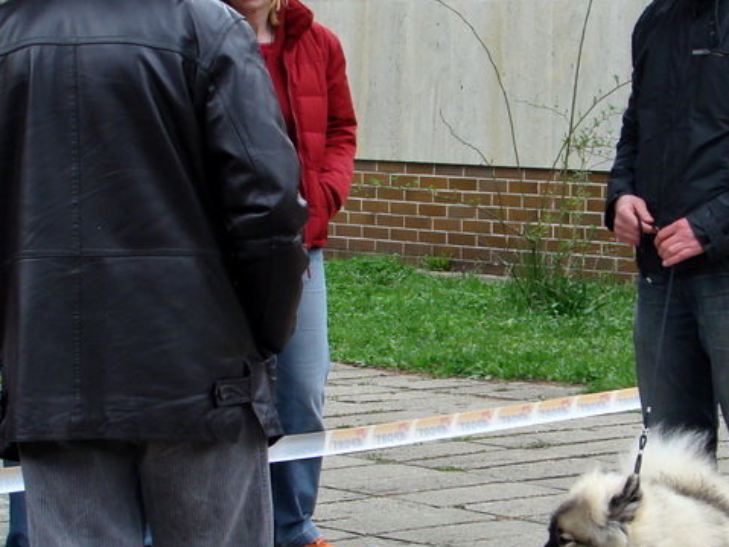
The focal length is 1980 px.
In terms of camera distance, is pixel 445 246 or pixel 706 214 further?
pixel 445 246

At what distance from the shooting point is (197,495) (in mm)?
3763

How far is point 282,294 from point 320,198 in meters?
2.83

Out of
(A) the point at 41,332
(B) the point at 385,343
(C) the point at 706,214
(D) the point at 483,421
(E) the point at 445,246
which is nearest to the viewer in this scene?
(A) the point at 41,332

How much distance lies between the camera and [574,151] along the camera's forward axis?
536 inches

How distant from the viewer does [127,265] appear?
3.64 metres

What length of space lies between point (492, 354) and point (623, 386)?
1.22m

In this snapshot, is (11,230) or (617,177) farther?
(617,177)

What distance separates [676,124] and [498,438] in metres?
4.39

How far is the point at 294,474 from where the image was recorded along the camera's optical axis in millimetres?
6668

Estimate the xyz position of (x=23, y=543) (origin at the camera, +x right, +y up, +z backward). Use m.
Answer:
(-1.09, -0.86, -6.39)

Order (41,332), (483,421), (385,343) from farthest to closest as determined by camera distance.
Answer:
(385,343) → (483,421) → (41,332)

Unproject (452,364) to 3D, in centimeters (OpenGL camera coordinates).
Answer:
(49, -50, -1093)

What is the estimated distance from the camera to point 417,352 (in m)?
11.3

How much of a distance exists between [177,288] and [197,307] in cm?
5

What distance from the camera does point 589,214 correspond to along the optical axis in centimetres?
1372

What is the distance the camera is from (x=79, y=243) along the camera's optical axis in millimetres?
3650

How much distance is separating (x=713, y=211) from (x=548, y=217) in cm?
873

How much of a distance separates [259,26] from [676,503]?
249 cm

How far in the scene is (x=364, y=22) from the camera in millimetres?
14740

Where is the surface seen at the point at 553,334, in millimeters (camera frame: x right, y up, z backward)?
(1121, -361, -11740)

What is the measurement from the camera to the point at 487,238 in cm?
1436
